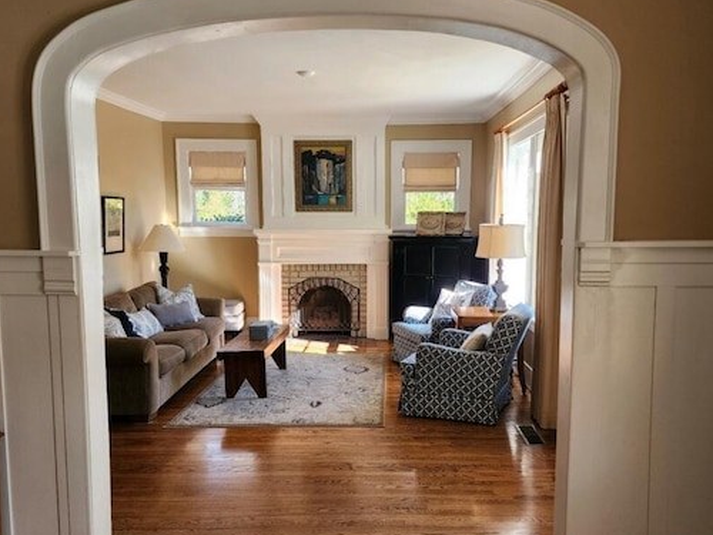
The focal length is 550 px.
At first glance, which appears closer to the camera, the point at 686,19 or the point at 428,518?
the point at 686,19

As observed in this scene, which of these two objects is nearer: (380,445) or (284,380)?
(380,445)

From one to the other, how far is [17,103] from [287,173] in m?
5.17

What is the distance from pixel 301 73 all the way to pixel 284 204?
2.51 metres

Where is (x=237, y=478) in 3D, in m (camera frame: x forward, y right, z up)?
(3.33, -0.72, -1.29)

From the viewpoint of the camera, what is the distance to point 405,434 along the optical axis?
13.0 feet

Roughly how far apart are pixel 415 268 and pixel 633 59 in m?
4.84

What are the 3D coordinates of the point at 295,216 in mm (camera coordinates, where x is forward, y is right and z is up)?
(7169, -785, 665)

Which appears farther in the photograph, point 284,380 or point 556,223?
point 284,380

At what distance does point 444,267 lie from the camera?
6.60 metres

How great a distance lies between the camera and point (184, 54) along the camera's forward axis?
14.2 ft

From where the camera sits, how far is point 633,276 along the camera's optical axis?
6.48ft

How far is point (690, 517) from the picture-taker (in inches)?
80.7

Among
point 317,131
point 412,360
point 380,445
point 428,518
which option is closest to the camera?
point 428,518

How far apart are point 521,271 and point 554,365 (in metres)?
1.87

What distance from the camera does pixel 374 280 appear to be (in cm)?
714

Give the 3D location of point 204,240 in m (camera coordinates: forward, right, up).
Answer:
(7.34, -2.01, 0.36)

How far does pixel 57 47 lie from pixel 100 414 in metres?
1.36

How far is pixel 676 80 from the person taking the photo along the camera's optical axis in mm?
1917

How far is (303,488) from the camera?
3185 mm

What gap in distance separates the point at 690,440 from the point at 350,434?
2414 millimetres

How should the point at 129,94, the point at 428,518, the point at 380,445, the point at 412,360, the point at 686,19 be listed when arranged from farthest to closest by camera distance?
the point at 129,94 > the point at 412,360 > the point at 380,445 > the point at 428,518 > the point at 686,19

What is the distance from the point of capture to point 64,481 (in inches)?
83.0
